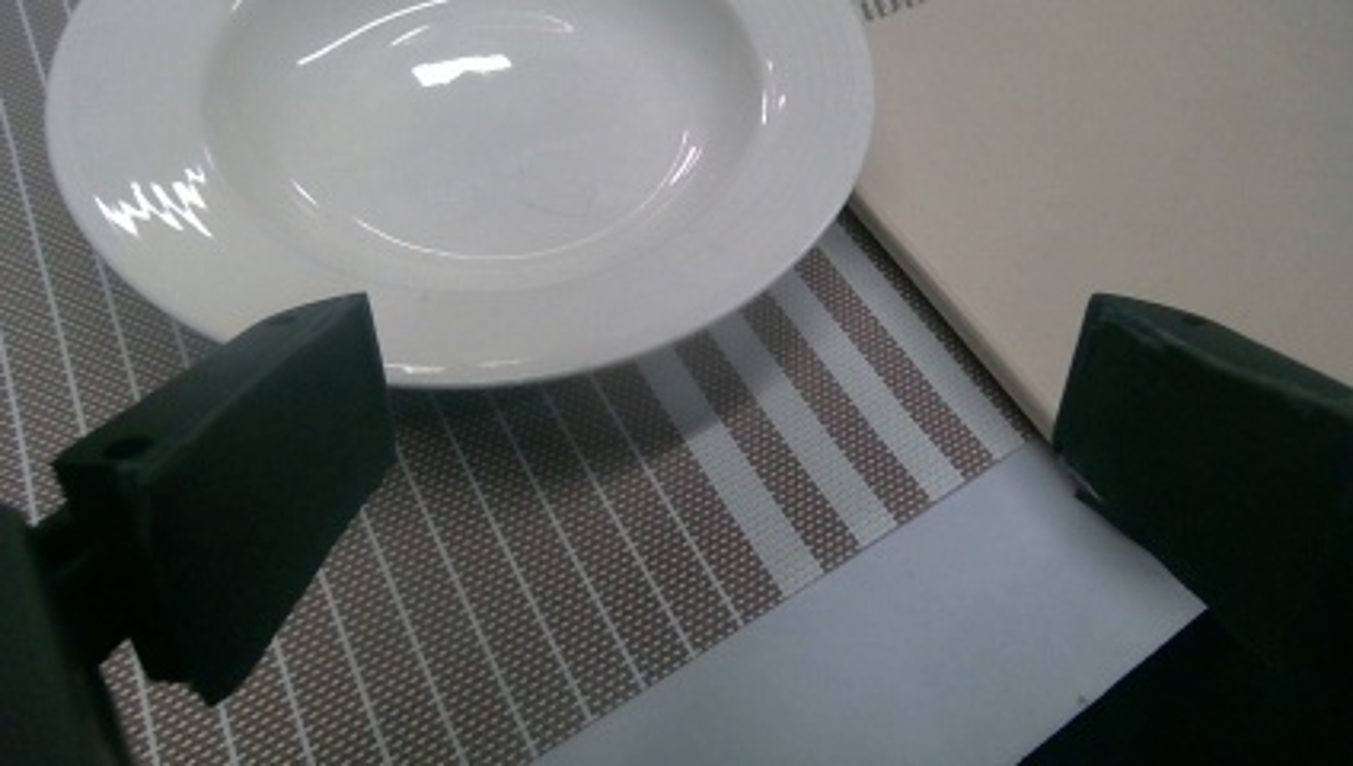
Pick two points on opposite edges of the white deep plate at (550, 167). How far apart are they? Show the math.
Actual size ≈ 17.8 cm
Edge pixels: (65, 193), (847, 193)
Apparent size = 847 - 65 = 782 px
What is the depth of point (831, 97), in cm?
19.0
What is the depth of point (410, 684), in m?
0.143
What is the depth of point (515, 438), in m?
0.171
